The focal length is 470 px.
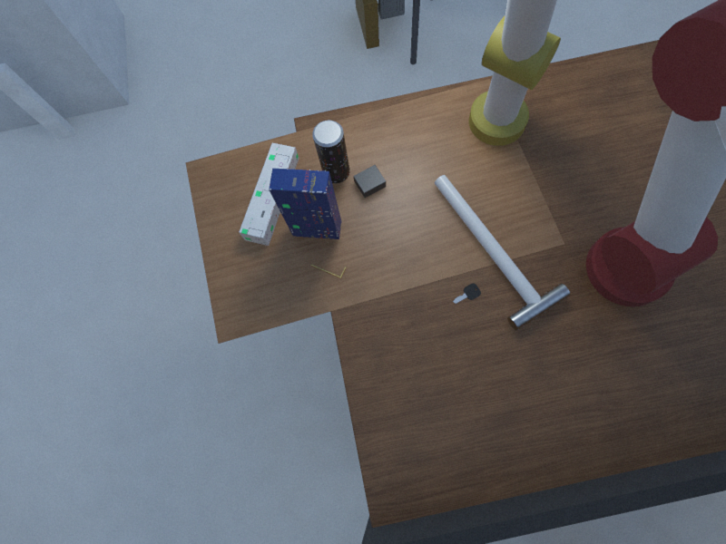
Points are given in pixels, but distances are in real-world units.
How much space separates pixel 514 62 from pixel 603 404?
56.5 centimetres

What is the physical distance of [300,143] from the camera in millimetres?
956

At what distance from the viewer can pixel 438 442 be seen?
0.77 metres

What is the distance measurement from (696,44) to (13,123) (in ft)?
8.34

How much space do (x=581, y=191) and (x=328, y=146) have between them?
479mm

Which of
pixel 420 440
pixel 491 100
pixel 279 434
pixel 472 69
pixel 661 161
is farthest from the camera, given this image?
pixel 472 69

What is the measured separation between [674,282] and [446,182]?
0.43m

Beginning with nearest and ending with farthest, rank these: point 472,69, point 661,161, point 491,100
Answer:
point 661,161 < point 491,100 < point 472,69

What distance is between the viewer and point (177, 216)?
1959mm

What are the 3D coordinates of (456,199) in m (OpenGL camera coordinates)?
(0.170, 0.134, -0.869)

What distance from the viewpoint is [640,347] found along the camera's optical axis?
0.79 meters

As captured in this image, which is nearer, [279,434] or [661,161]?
[661,161]

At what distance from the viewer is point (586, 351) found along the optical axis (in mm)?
796

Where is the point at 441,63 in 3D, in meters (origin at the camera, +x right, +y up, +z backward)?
(0.350, 0.934, -2.117)

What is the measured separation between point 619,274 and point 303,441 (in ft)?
4.05

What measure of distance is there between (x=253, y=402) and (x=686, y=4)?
2532mm

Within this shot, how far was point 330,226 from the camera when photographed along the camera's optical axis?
0.83 metres

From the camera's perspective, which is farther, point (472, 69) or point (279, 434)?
point (472, 69)

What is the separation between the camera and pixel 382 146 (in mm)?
943

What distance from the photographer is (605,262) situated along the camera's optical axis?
0.78 m

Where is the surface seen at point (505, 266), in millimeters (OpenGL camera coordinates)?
(249, 10, -825)

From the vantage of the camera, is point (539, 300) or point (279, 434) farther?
point (279, 434)

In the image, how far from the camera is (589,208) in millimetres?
875
